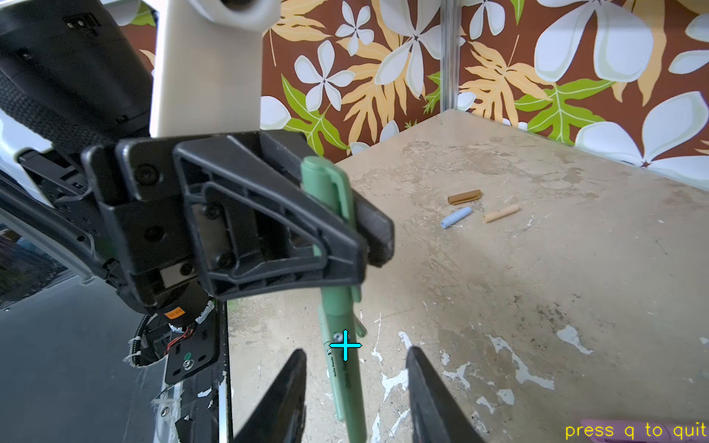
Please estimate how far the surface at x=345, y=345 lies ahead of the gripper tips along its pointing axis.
Around 0.010 m forward.

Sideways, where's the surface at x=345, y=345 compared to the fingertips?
That's 0.002 m to the left.

